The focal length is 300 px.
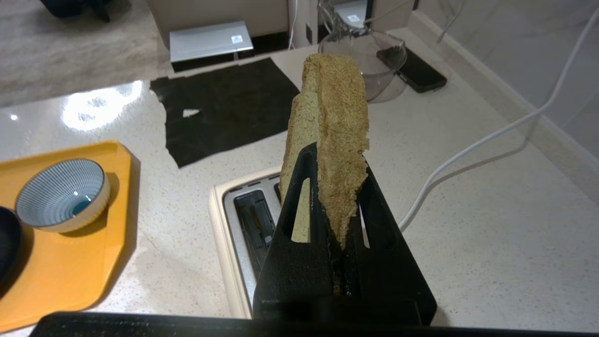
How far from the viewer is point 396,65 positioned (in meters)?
0.575

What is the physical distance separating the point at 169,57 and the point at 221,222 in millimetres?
2273

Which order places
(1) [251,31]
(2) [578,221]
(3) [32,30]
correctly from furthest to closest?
1. (3) [32,30]
2. (1) [251,31]
3. (2) [578,221]

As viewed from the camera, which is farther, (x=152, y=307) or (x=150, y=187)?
(x=150, y=187)

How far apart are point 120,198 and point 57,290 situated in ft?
0.464

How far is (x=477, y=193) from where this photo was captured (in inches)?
18.86

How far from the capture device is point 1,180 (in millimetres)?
508

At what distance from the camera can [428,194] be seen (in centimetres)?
48.1

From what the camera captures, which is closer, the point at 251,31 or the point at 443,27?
the point at 443,27

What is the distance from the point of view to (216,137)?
1.854ft

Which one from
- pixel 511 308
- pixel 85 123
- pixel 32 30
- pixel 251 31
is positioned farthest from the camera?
pixel 32 30

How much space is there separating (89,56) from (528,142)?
2748 millimetres

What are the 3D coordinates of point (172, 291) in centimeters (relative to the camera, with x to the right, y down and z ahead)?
(-17.2, 16.2, 39.8)

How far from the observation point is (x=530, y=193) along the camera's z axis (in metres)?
0.476

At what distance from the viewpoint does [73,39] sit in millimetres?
2403

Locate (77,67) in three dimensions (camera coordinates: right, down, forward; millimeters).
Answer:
(-1627, -735, 2159)

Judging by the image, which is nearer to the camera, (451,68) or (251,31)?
(451,68)

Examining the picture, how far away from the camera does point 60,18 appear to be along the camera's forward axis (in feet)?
8.626

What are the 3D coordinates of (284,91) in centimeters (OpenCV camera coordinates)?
(-3.7, -16.5, 64.0)

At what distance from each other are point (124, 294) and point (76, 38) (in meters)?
2.845

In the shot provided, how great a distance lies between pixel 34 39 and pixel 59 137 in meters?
2.698

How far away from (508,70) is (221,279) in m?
0.618

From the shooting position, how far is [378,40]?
0.636 metres
